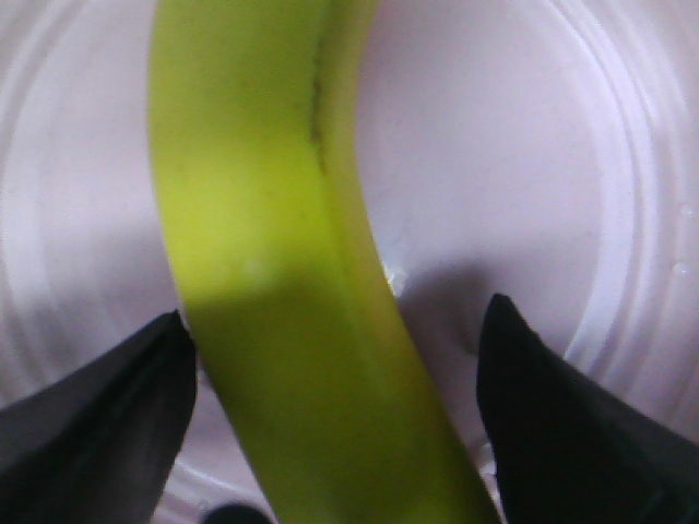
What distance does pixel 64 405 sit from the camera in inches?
2.94

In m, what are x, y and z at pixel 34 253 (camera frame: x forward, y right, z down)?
(0.126, -0.074, 0.004)

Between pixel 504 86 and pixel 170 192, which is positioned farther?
pixel 504 86

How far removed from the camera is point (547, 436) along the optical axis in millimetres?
92

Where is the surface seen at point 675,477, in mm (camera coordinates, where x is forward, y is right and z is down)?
(65, 39, 29)

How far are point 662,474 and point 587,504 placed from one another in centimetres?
1.8

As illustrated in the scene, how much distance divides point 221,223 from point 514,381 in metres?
0.064

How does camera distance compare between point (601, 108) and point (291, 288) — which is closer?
point (291, 288)

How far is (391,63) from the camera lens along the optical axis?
0.132 m

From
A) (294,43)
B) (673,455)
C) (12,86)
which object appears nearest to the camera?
(673,455)

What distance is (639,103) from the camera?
0.430 ft

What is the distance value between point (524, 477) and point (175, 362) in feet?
0.226

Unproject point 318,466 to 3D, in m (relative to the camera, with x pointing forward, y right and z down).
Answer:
(0.093, -0.006, 0.039)

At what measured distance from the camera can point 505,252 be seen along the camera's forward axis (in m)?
0.137

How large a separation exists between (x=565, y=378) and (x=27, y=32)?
0.428ft

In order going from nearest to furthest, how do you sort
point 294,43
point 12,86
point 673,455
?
point 673,455 → point 294,43 → point 12,86

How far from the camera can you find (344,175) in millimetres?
98

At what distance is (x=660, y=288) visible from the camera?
13.3 cm

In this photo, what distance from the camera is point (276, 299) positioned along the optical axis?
0.298ft

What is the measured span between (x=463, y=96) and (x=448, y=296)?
0.050 meters

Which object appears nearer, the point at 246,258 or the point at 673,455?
the point at 673,455

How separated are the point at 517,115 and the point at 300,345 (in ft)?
0.271

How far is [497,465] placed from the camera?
0.373 ft
